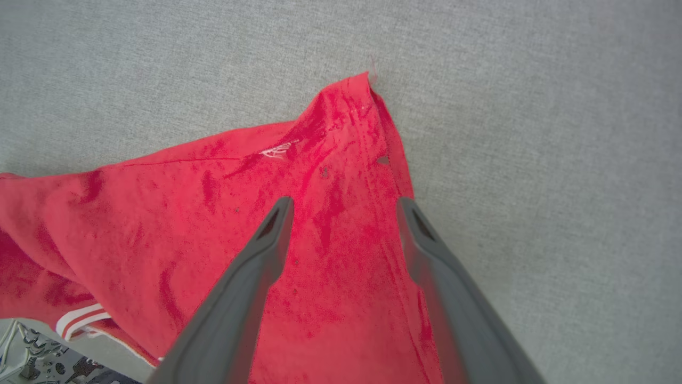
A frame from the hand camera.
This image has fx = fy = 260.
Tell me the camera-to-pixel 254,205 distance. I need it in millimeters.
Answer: 179
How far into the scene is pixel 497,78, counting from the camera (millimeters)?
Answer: 171
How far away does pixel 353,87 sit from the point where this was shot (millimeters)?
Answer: 162
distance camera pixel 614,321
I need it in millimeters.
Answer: 170
